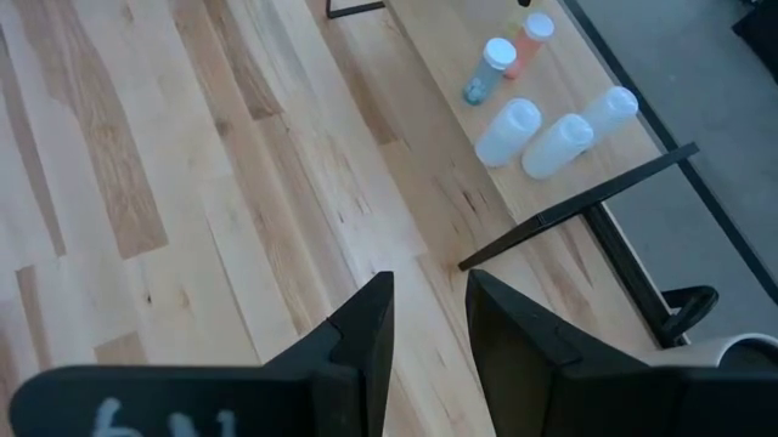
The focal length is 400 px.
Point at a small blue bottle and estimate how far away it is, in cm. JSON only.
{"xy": [499, 58], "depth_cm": 32.4}
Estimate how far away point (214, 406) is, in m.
0.036
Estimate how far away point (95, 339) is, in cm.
37.8
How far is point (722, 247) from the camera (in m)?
1.614
